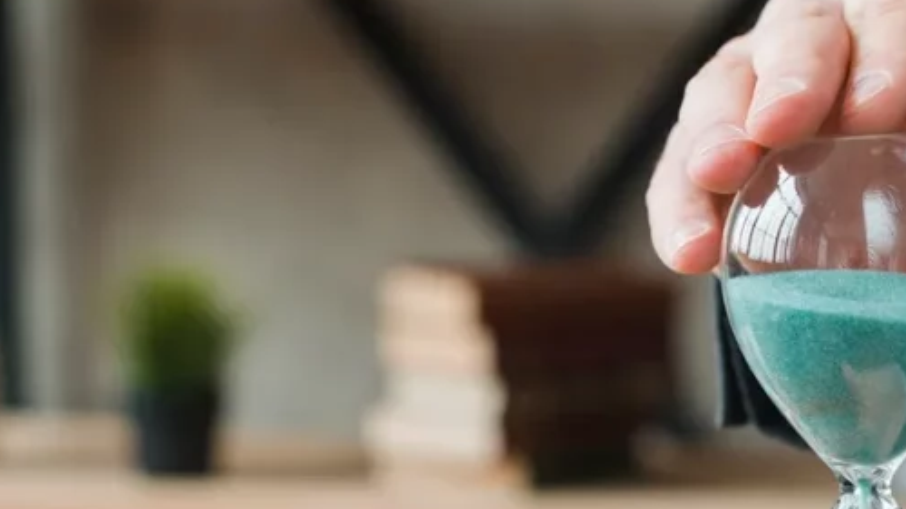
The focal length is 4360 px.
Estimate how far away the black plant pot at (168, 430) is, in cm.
242.5
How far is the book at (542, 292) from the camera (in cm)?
237.8
